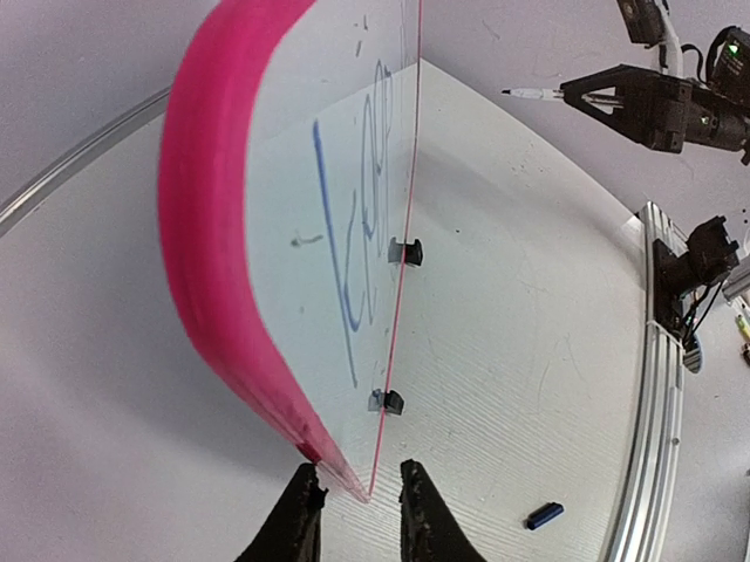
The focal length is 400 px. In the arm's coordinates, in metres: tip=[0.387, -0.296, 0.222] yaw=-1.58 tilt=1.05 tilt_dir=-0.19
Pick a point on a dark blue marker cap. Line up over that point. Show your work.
Dark blue marker cap: pixel (545, 514)
Spot straight below the gripper: (279, 492)
Offset right in the image: about 0.246 m
Offset up in the image: about -0.033 m
Image right, in the arm's axes = (cos(yaw), sin(yaw)) = (cos(-1.58), sin(-1.58)) = (-0.009, -1.000)
Image up, in the arm's axes = (-sin(yaw), cos(yaw)) = (1.000, -0.009)
Move = offset right * image right + offset up * image up = 0.246 * (-0.009, -1.000) + (-0.033) * (1.000, -0.009) = (-0.035, -0.246) m
New position = tip + move = (0.387, -0.296) + (-0.035, -0.246) = (0.352, -0.542) m
Distance to move = sqrt((-0.035)^2 + (-0.246)^2) = 0.248 m
Lined up already (within 0.02 m)? 0.248 >= 0.02, so no
